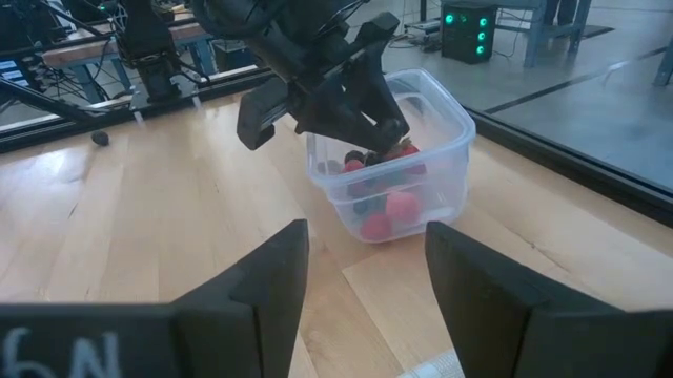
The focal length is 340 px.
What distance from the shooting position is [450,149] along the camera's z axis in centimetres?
23.5

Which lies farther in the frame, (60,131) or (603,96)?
(603,96)

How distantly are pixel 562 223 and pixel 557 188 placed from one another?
54mm

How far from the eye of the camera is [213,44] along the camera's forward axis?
2.428 m

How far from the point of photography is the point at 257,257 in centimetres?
7.8

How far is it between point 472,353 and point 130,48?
671mm

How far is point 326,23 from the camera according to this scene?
269mm

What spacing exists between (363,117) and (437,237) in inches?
7.97

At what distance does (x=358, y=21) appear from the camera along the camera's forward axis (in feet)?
1.055

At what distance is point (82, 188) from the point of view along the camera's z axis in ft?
1.455

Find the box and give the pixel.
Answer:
(390, 158)

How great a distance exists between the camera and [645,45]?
3.199m

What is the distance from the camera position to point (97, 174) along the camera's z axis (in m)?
0.471

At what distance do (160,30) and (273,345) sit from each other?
2.169 ft

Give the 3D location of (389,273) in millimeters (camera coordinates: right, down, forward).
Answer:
(42, 68, 271)

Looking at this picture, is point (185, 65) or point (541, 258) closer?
point (541, 258)

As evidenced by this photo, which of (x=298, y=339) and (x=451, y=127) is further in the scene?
(x=451, y=127)

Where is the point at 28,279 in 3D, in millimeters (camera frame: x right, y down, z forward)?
(-280, 84, 309)
